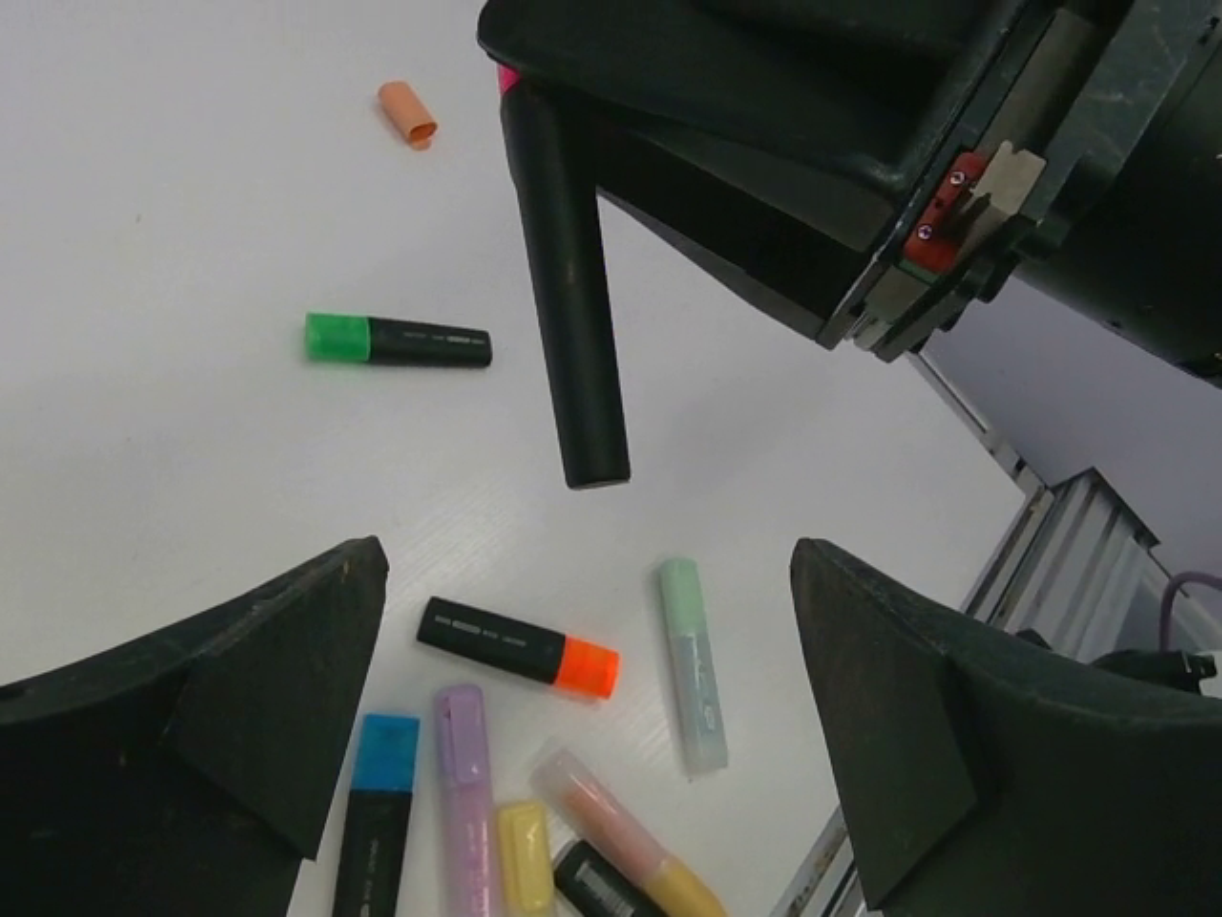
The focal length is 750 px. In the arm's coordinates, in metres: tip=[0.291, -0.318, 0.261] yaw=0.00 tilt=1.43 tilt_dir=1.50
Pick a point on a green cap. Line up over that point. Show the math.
Green cap: at (333, 335)
Where the gripper would land: (392, 744)
Offset right in the picture ≈ -0.062 m
Offset up in the picture ≈ 0.205 m
Picture right, in the arm's axes = (cos(yaw), sin(yaw)) = (cos(0.00), sin(0.00)) = (1.000, 0.000)
Picture up, in the arm's axes = (-sin(yaw), cos(yaw)) = (0.000, 1.000)
Move = offset right * picture right + offset up * picture up = -0.062 * (1.000, 0.000) + 0.205 * (0.000, 1.000) = (-0.062, 0.205) m
Goal = tip + move = (0.291, -0.318) + (-0.062, 0.205) = (0.229, -0.113) m
Length of the move = sqrt((-0.062)^2 + 0.205^2) = 0.214 m
Lined up already (within 0.02 m)? 0.214 >= 0.02, so no
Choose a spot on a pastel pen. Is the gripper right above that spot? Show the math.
Pastel pen: at (566, 782)
Where the gripper would land: (392, 744)
Offset right in the picture ≈ 0.086 m
Offset up in the picture ≈ -0.011 m
Picture right, in the arm's axes = (cos(yaw), sin(yaw)) = (cos(0.00), sin(0.00)) = (1.000, 0.000)
Picture up, in the arm's axes = (-sin(yaw), cos(yaw)) = (0.000, 1.000)
Move = offset right * picture right + offset up * picture up = 0.086 * (1.000, 0.000) + (-0.011) * (0.000, 1.000) = (0.086, -0.011) m
Goal = tip + move = (0.291, -0.318) + (0.086, -0.011) = (0.377, -0.329) m
Length of the move = sqrt(0.086^2 + (-0.011)^2) = 0.087 m
Lined up (within 0.02 m)? 0.087 >= 0.02, so no
